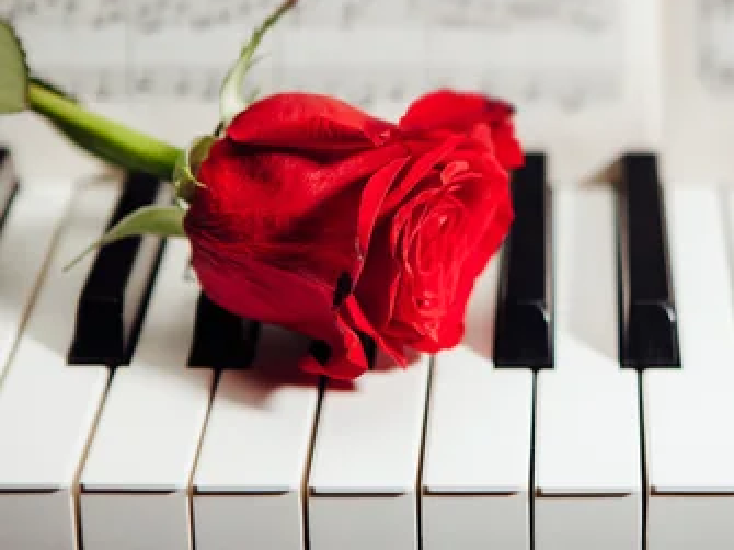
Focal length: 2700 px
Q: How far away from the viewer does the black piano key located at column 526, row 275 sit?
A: That's 611 mm.
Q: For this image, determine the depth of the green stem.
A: Roughly 590 mm.
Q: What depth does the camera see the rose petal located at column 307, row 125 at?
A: Looks like 568 mm.
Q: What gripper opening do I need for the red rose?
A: About 56 mm.
